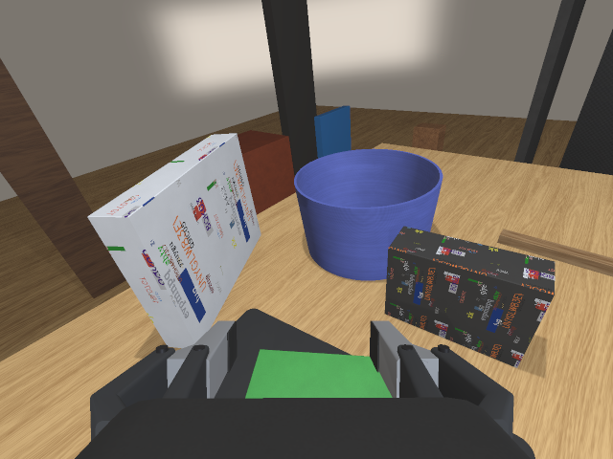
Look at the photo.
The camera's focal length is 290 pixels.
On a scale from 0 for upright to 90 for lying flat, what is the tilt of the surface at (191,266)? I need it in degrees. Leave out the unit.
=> 0
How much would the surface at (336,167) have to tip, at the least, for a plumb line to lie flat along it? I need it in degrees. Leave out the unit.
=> 4
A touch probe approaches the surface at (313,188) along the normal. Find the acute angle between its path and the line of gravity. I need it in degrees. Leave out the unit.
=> 86
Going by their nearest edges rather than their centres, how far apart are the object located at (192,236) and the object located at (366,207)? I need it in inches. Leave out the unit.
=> 3.4
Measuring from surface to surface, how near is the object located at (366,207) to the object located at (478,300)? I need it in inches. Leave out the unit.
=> 0.7
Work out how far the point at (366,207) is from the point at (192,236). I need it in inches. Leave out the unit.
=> 8.2
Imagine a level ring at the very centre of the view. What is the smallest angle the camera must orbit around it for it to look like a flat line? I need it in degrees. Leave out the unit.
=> 33
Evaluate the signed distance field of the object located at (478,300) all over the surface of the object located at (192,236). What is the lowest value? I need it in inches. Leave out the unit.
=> 8.7
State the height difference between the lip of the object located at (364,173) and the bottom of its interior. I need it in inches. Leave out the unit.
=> 4.7
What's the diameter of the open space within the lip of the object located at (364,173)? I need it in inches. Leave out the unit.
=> 8.1
